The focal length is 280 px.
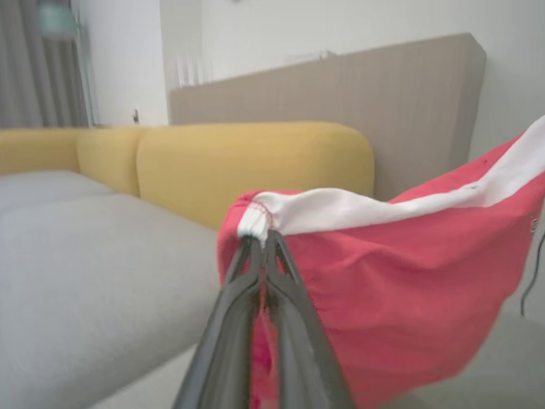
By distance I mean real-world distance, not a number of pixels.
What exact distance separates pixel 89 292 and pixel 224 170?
51.1cm

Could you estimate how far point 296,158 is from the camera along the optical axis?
0.70 m

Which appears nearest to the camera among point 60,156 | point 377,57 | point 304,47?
point 377,57

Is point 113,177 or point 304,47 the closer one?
point 304,47

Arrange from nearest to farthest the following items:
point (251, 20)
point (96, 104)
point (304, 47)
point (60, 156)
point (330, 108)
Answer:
point (330, 108)
point (304, 47)
point (251, 20)
point (60, 156)
point (96, 104)

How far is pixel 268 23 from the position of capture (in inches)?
54.97

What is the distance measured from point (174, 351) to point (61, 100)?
331.0cm

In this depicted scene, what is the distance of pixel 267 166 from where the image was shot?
0.75 m

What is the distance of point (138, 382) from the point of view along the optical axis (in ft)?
1.07

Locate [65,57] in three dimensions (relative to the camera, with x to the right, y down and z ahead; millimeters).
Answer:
(-2090, -1491, 2711)

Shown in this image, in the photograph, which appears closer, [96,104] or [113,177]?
[113,177]

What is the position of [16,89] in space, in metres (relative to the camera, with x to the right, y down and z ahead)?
(-2.412, -1.091, 2.469)

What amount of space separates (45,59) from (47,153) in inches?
49.74

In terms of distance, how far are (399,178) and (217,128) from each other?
24.46 inches

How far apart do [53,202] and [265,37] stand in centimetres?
127.3

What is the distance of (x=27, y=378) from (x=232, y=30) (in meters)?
1.74

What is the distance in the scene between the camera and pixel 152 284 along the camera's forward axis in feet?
1.74

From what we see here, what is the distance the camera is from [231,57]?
5.317 ft

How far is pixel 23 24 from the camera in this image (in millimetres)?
2433

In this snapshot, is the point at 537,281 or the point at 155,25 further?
the point at 155,25

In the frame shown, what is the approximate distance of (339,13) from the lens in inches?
44.95

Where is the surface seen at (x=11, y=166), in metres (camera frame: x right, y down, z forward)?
(-1.927, -0.283, 1.928)

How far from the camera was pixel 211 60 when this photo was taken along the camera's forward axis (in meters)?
1.75
